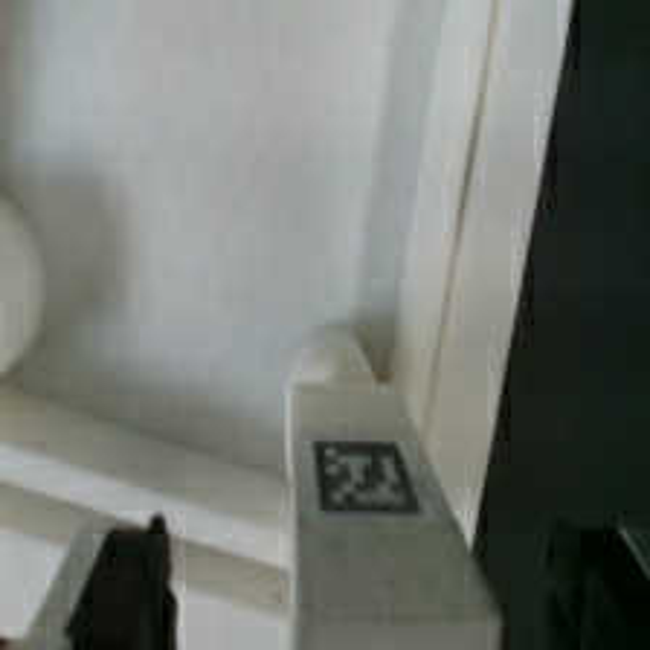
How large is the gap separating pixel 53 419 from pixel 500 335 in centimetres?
14.4

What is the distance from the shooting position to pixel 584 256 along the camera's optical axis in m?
0.175

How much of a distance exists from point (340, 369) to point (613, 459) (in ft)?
0.401

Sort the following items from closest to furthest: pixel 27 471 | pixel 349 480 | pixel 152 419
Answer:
pixel 349 480 → pixel 27 471 → pixel 152 419

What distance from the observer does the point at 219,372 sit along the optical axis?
0.161 meters

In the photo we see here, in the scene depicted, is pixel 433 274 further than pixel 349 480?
Yes

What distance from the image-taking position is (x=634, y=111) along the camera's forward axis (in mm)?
171

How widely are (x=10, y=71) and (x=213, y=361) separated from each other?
0.082m

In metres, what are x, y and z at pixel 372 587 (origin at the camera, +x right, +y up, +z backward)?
(0.007, -0.024, -0.074)

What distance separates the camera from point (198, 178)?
0.511 ft

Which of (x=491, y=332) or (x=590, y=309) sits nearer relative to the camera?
(x=491, y=332)

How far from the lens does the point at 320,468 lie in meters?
0.097

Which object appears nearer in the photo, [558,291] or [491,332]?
[491,332]

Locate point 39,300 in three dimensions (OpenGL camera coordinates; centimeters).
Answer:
(-9.4, 0.4, -14.9)

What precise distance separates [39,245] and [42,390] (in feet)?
0.090

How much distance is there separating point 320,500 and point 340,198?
0.085 meters

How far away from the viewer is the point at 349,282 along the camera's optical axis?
0.539 feet

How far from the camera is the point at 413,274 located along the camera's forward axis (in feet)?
0.513

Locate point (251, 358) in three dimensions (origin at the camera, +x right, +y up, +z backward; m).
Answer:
(-0.028, -0.008, -0.162)

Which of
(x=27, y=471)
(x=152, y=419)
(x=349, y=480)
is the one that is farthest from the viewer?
(x=152, y=419)

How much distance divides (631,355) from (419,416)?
0.098 m

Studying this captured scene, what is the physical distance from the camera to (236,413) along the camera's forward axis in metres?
0.163

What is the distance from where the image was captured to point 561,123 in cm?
16.8
